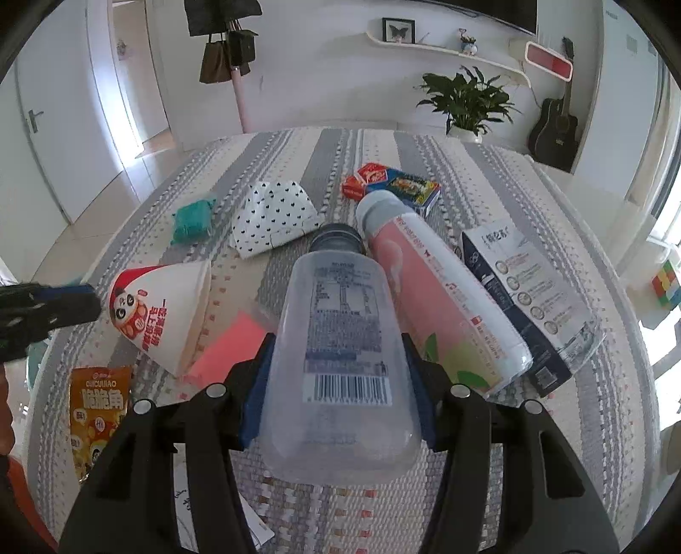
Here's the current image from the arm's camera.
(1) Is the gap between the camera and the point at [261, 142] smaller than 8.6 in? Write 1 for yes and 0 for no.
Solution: 0
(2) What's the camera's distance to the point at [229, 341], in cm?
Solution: In camera coordinates, the point at [229, 341] has a depth of 13.4 cm.
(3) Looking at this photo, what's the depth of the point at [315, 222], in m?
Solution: The point at [315, 222] appears at a camera distance of 0.235 m.
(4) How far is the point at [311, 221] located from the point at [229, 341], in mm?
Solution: The estimated distance from the point at [229, 341] to the point at [311, 221] is 138 mm.
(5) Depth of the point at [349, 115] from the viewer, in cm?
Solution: In this image, the depth of the point at [349, 115] is roughly 136.4 cm.
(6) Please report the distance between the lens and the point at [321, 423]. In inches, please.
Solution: Measured from the camera, the point at [321, 423] is 2.9 in away.
